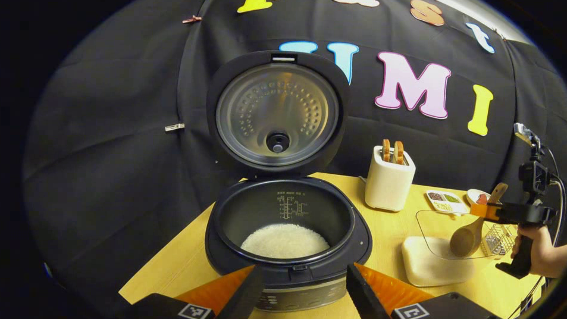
depth at pixel 316,73: 26.3 centimetres.
depth to pixel 300,205: 37.8 centimetres.
the rice cooker near 287,243 vs pixel 209,238 nearer camera: Pixel 209,238.
